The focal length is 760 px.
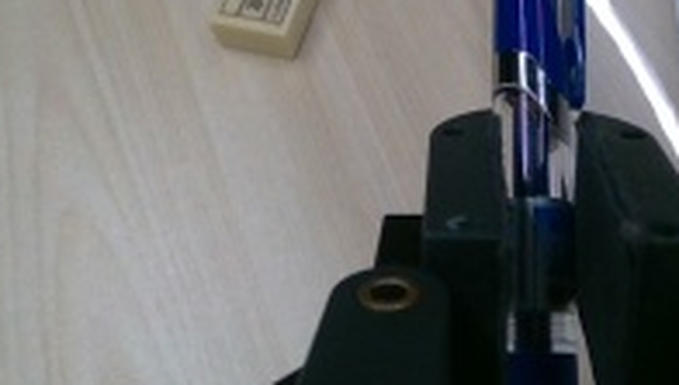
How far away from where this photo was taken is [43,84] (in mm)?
220

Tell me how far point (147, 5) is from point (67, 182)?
0.057 meters

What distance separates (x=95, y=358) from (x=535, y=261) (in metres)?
0.131

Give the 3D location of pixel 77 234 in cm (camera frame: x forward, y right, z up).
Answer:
(20.0, -6.3, -1.0)

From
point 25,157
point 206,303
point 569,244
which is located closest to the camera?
point 569,244

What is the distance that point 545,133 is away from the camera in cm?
8.7

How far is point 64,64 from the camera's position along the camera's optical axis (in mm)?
222

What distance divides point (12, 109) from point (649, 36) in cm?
17.7

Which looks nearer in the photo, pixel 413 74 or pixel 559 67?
pixel 559 67

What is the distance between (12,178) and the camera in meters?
0.209

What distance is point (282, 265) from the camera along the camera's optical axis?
0.189 m

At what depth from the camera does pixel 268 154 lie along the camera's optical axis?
0.202m

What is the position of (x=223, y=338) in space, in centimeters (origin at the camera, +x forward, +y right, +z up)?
(18.4, -2.6, -3.3)

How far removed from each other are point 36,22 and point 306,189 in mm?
98

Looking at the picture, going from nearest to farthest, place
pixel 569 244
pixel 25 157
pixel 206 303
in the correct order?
pixel 569 244
pixel 206 303
pixel 25 157

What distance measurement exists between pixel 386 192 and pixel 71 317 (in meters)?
0.079

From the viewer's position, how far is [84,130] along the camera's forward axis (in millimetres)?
212

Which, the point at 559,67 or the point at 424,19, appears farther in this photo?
the point at 424,19

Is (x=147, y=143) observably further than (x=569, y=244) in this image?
Yes

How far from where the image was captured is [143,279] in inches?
7.60

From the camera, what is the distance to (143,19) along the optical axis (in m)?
0.225

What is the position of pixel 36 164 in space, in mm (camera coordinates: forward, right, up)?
(210, -77, 8)

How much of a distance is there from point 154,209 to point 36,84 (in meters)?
0.054
